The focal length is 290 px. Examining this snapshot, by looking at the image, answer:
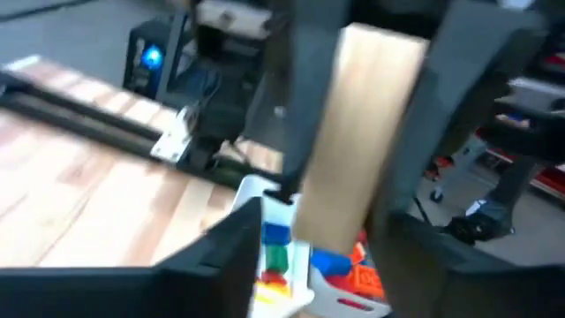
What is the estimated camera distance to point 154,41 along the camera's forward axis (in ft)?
6.07

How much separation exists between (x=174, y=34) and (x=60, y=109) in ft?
4.73

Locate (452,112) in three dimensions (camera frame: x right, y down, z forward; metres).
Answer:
(0.053, -0.016, 0.090)

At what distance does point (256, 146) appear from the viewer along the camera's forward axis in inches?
28.20

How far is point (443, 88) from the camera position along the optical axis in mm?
92

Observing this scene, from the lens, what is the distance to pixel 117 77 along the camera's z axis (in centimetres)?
232.4

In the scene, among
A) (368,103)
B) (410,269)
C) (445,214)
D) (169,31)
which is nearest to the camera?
(410,269)

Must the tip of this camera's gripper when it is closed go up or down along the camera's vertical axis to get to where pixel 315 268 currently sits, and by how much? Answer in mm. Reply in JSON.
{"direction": "down", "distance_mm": 132}

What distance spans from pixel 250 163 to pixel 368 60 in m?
0.55

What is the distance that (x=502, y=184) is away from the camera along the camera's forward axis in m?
0.59

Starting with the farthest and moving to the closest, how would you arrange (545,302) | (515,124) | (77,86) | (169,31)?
(169,31) > (77,86) > (515,124) > (545,302)

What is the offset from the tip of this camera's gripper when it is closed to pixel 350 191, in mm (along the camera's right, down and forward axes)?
(11, -9, -14)

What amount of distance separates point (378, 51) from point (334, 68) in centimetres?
1.5

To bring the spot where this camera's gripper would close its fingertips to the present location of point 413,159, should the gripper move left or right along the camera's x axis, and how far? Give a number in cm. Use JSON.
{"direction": "right", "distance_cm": 2.9}

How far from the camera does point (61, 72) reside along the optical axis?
60.8cm

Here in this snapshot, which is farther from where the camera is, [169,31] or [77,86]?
[169,31]

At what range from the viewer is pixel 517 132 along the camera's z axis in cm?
14.8

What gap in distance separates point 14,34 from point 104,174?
267.2 cm

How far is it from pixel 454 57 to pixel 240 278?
97mm

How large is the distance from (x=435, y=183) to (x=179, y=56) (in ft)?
9.05

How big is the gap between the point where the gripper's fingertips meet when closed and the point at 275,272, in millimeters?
368

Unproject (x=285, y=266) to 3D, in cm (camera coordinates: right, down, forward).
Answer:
(0.1, 16.4, 44.9)

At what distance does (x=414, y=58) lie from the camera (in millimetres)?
90

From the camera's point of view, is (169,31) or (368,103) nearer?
(368,103)

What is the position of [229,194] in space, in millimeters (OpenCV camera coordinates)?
(-106, 63, 549)

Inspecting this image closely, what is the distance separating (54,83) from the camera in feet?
1.88

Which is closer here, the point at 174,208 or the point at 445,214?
the point at 174,208
